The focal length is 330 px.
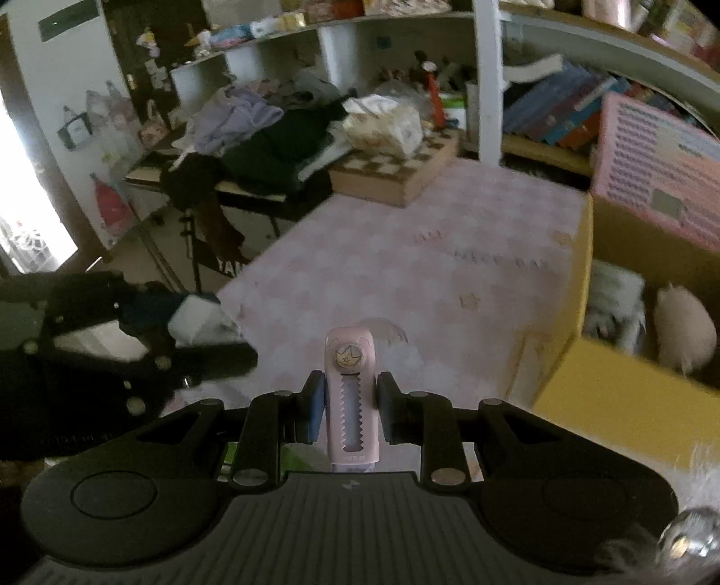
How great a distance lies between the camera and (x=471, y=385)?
298 mm

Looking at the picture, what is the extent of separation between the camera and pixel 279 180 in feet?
1.83

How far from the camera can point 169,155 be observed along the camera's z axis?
93.1cm

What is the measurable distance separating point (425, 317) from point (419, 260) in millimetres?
94

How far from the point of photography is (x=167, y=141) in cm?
99.4

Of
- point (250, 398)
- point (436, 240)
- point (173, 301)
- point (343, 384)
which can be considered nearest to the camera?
point (343, 384)

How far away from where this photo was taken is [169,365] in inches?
4.77

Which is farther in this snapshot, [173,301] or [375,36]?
[375,36]

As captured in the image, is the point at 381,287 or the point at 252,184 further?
the point at 252,184

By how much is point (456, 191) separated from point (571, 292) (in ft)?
1.06

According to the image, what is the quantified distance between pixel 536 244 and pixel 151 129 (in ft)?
7.19

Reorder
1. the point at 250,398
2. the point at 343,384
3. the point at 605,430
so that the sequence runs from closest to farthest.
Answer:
the point at 343,384 < the point at 605,430 < the point at 250,398

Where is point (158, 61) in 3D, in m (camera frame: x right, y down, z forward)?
(-1.076, -1.347, 1.321)

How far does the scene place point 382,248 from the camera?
1.487ft

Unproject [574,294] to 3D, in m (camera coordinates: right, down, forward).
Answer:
(0.192, -0.004, 0.238)

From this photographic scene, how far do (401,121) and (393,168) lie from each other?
88 mm

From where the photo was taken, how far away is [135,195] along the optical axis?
207.0cm

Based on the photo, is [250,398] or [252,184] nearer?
[250,398]

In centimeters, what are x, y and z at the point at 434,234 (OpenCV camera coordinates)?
(12.3, -9.1, 45.8)

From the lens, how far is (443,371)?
314 millimetres

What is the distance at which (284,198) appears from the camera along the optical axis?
22.68 inches

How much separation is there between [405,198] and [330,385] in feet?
1.39

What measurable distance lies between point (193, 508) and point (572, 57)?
2.987ft
